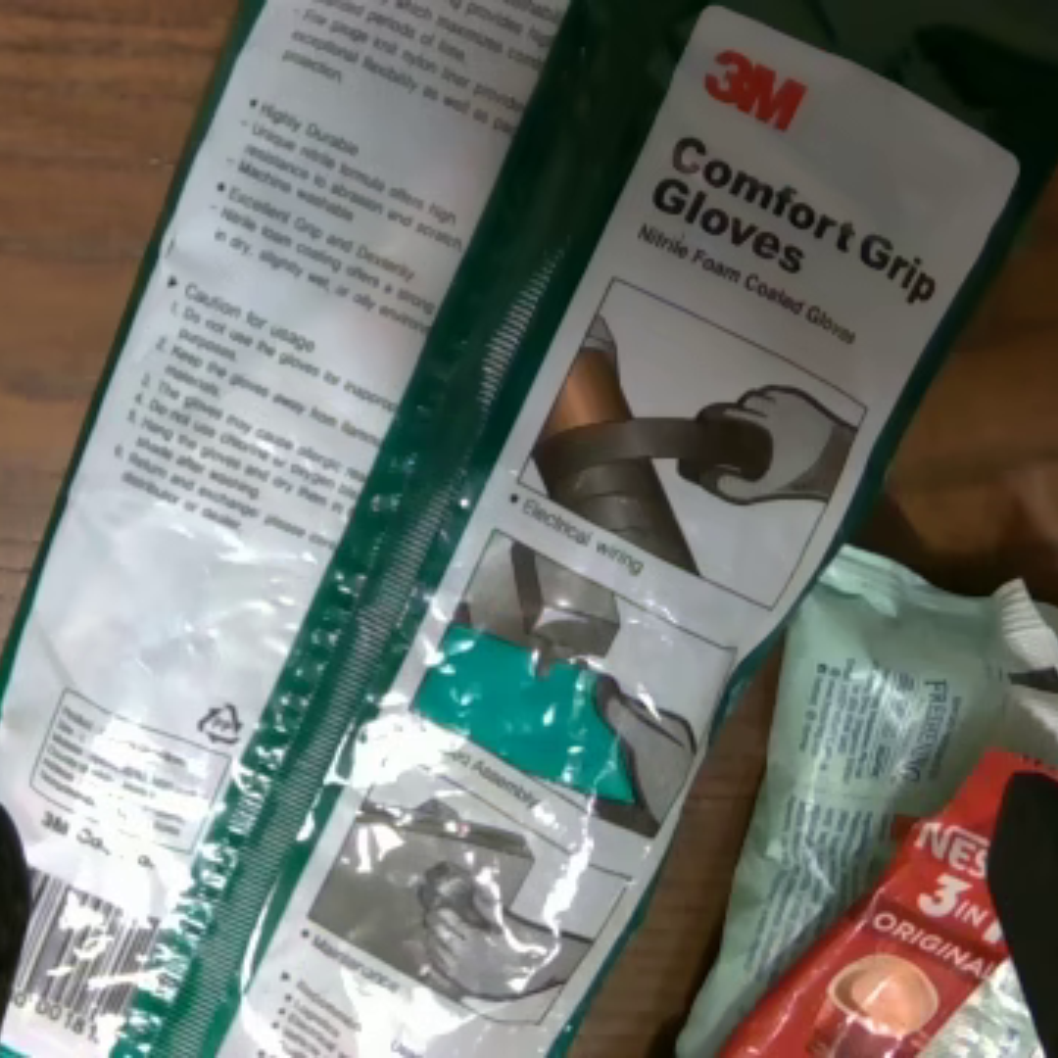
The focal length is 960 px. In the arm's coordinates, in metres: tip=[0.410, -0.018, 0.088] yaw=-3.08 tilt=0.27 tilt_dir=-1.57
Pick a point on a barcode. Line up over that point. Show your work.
Barcode: pixel (89, 941)
Where the gripper would land: (483, 648)
Error right in the image ≈ -0.078 m
Error up in the image ≈ -0.062 m
Image right, in the arm's axes = (cos(yaw), sin(yaw)) = (cos(-3.08), sin(-3.08)) = (-0.998, -0.062)
Image up, in the arm's axes = (-sin(yaw), cos(yaw)) = (0.062, -0.998)
Move = error right * image right + error up * image up = -0.078 * (-0.998, -0.062) + (-0.062) * (0.062, -0.998) = (0.074, 0.067) m
New position = tip + move = (0.410, -0.018) + (0.074, 0.067) = (0.484, 0.049) m
Length of the move = sqrt(0.074^2 + 0.067^2) = 0.100 m
Already lined up (within 0.02 m)? 0.100 >= 0.02, so no
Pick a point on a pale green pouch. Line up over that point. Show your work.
Pale green pouch: pixel (930, 674)
Where the gripper would land: (483, 648)
Error right in the image ≈ 0.079 m
Error up in the image ≈ -0.003 m
Image right, in the arm's axes = (cos(yaw), sin(yaw)) = (cos(-3.08), sin(-3.08)) = (-0.998, -0.062)
Image up, in the arm's axes = (-sin(yaw), cos(yaw)) = (0.062, -0.998)
Move = error right * image right + error up * image up = 0.079 * (-0.998, -0.062) + (-0.003) * (0.062, -0.998) = (-0.079, -0.002) m
New position = tip + move = (0.410, -0.018) + (-0.079, -0.002) = (0.331, -0.020) m
Length of the move = sqrt((-0.079)^2 + (-0.002)^2) = 0.079 m
Already lined up (within 0.02 m)? 0.079 >= 0.02, so no
